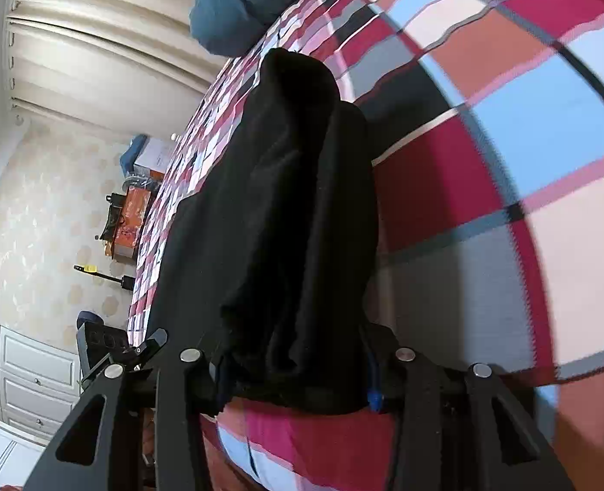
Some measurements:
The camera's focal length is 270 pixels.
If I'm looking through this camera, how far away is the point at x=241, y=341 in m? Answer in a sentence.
The range from the camera to the point at x=241, y=341 is 0.103 m.
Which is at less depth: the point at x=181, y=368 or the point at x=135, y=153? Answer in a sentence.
In this photo, of the point at x=181, y=368 and the point at x=135, y=153, the one closer to the camera is the point at x=181, y=368.
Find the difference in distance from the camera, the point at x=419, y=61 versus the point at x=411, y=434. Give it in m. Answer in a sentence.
The depth gap between the point at x=411, y=434 and the farther point at x=419, y=61 is 0.087 m.
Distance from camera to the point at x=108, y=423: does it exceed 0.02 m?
Yes.
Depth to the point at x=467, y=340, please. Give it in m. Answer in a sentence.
Relative to the camera, the point at x=467, y=340 sits at a depth of 0.086 m.
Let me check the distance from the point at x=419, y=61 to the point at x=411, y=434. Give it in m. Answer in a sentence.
Between the point at x=419, y=61 and the point at x=411, y=434, the distance is 0.201 m.
